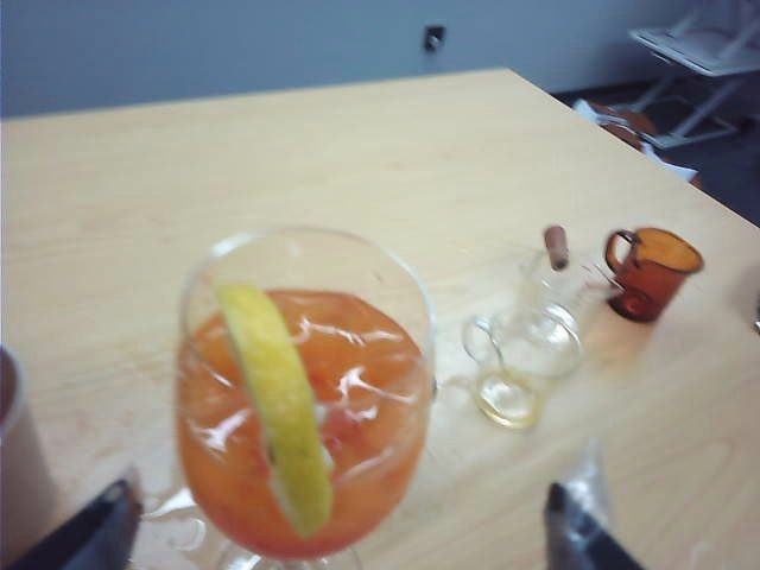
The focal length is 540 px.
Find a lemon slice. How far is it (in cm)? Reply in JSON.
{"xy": [278, 385], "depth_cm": 9.9}
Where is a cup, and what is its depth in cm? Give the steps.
Location: (660, 260)
Edge pixels: (609, 303), (672, 233)
Size in pixels = sqrt((672 - 609)**2 + (303 - 233)**2) = 94 px
Actual size ~ 7.7 cm
Distance = focal length * actual size / size in pixels = 540 * 7.7 / 94 = 44.2 cm
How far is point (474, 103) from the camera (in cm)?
74.2
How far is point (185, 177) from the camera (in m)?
0.507
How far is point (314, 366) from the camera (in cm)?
15.0
